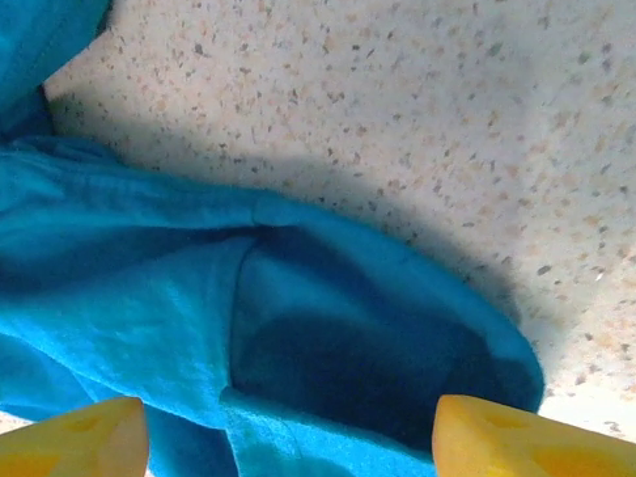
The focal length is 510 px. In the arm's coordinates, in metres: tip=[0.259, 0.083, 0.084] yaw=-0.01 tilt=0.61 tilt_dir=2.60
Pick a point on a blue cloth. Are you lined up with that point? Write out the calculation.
Blue cloth: pixel (42, 278)
Going straight down, the gripper lands at: (404, 321)
Gap right in the picture ≈ -0.124 m
Gap up in the picture ≈ 0.004 m
Picture right, in the arm's axes = (cos(yaw), sin(yaw)) = (cos(-0.01), sin(-0.01)) = (1.000, -0.010)
Picture up, in the arm's axes = (-sin(yaw), cos(yaw)) = (0.010, 1.000)
Move = gap right × picture right + gap up × picture up = -0.124 × (1.000, -0.010) + 0.004 × (0.010, 1.000) = (-0.124, 0.005) m
New position = tip + move = (0.259, 0.083) + (-0.124, 0.005) = (0.135, 0.088) m
Distance to move = √((-0.124)² + 0.005²) = 0.124 m
Lined up (within 0.02 m)? 0.124 ≥ 0.02, so no
